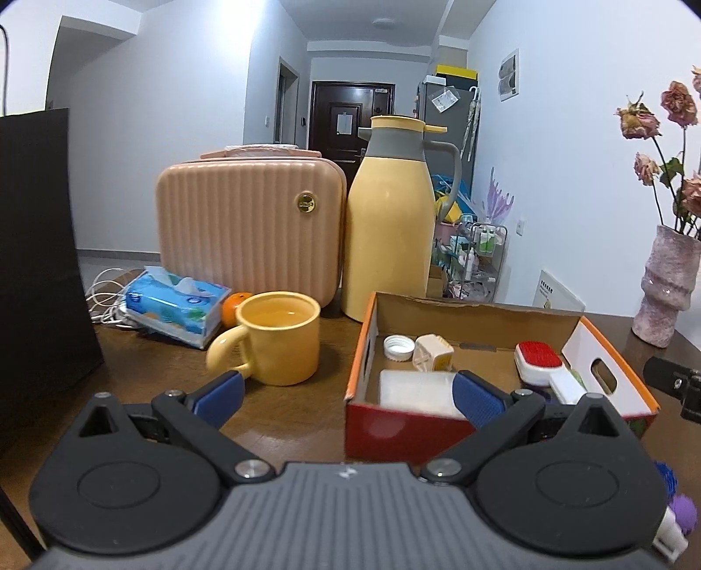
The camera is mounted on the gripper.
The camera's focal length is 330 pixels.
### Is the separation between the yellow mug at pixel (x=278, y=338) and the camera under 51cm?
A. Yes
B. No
A.

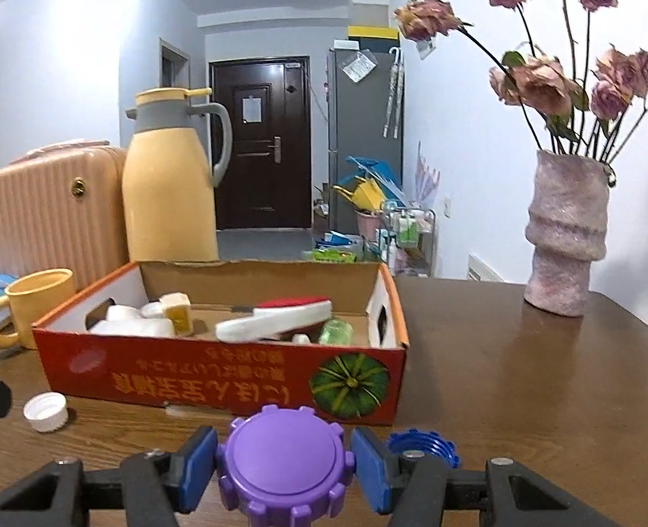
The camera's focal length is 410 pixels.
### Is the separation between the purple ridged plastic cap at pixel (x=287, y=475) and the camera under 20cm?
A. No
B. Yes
B.

